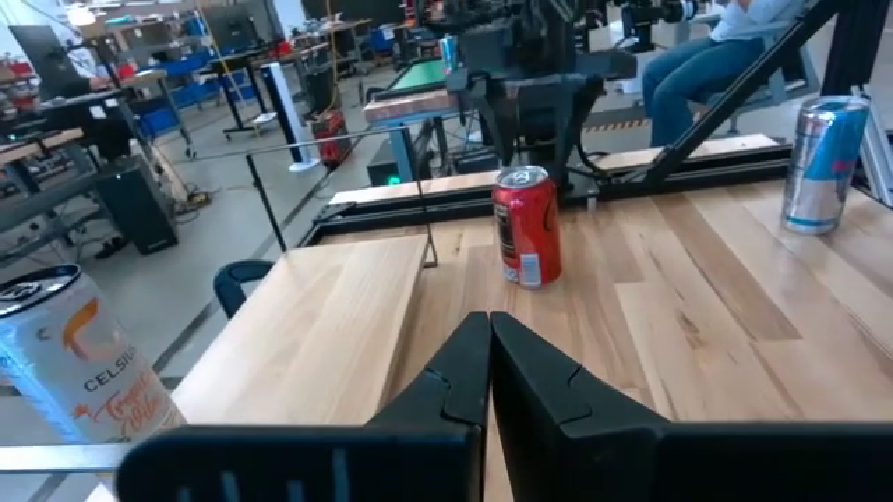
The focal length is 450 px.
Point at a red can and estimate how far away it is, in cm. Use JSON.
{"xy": [525, 207], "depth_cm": 44.8}
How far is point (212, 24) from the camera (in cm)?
417.3
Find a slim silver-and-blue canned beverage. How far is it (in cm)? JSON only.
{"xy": [832, 119], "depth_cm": 42.5}
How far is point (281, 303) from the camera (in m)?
0.488
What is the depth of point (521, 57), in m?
0.416
